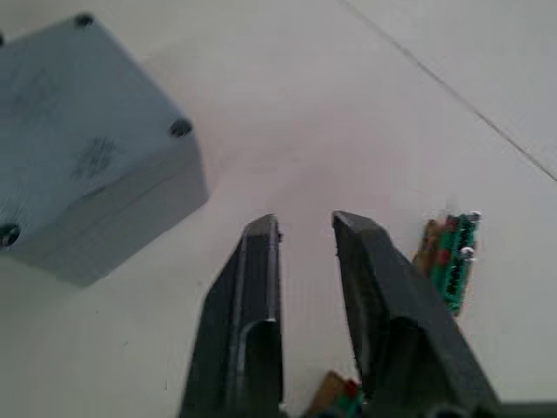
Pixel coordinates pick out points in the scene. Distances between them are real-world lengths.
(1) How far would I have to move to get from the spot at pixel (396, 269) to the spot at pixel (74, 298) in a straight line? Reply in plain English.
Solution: About 14.7 cm, straight-line.
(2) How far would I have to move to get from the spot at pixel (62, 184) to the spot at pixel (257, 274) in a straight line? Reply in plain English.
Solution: About 8.2 cm, straight-line.
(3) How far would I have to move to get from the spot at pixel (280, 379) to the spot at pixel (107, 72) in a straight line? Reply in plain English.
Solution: About 12.8 cm, straight-line.
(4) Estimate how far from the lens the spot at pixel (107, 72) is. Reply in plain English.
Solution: It's roughly 13.3 cm from the lens.
